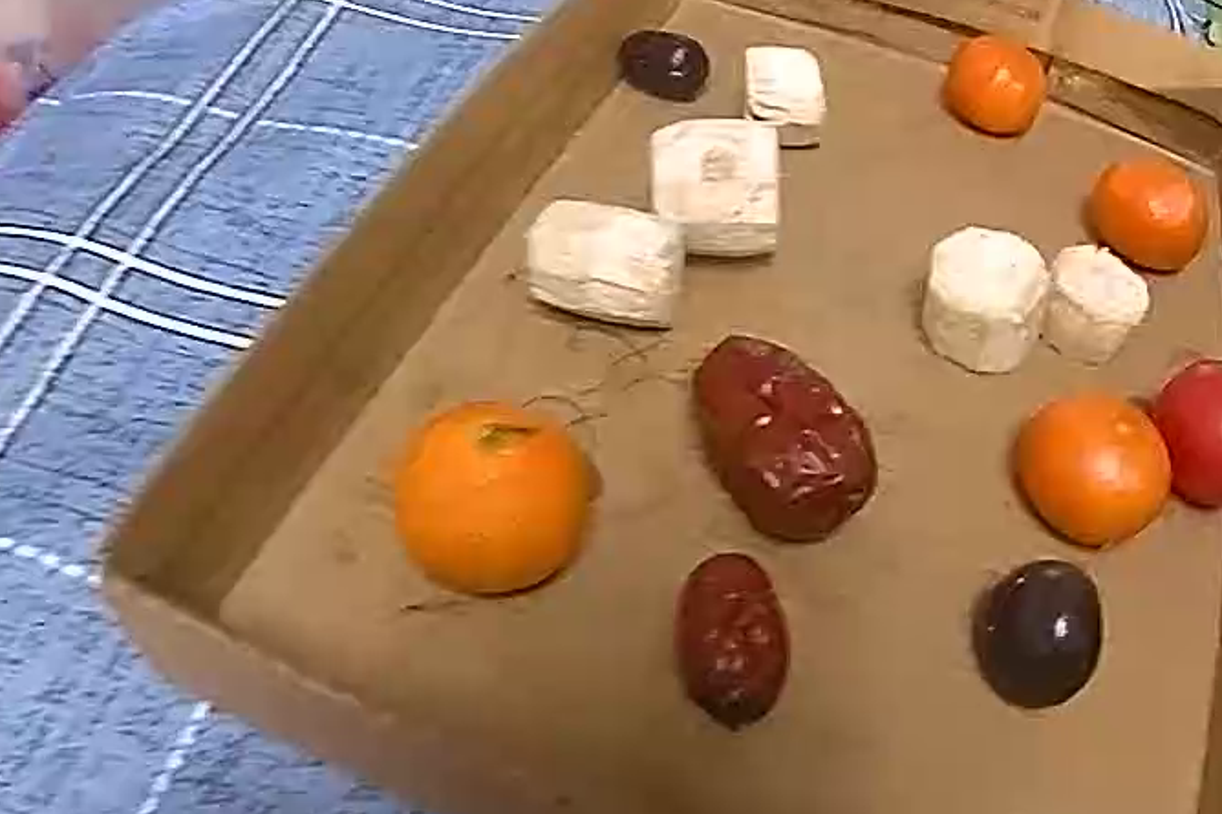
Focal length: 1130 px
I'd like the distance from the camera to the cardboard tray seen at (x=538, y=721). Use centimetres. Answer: 19.7
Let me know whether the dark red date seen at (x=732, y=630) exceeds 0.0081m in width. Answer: Yes
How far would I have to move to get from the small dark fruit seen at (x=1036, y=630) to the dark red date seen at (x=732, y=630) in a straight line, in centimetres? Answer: 5.6
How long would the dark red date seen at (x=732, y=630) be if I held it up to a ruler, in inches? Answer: 1.2
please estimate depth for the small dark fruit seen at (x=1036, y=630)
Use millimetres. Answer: 183
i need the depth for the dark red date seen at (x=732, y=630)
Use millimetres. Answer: 190
